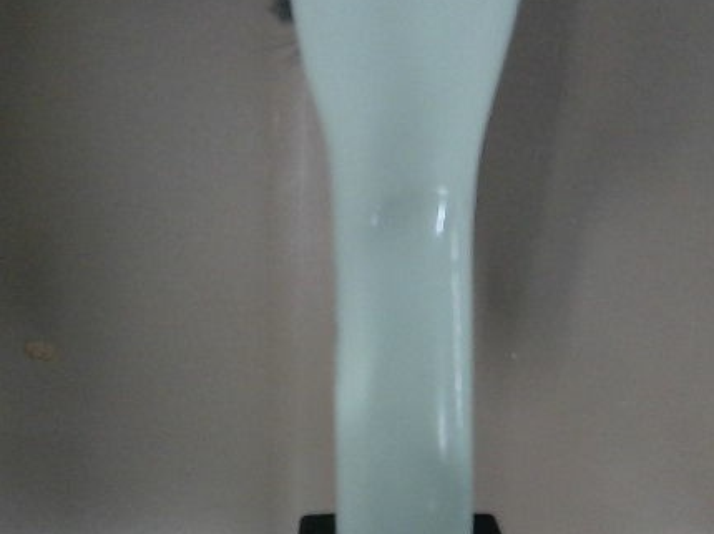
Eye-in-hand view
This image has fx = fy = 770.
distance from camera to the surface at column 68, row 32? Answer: 20.2 cm
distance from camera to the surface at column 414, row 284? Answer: 14.7 cm
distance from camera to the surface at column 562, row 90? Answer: 21.8 cm
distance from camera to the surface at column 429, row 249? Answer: 14.7 cm
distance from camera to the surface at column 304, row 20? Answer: 14.9 cm
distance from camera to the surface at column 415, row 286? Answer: 14.7 cm
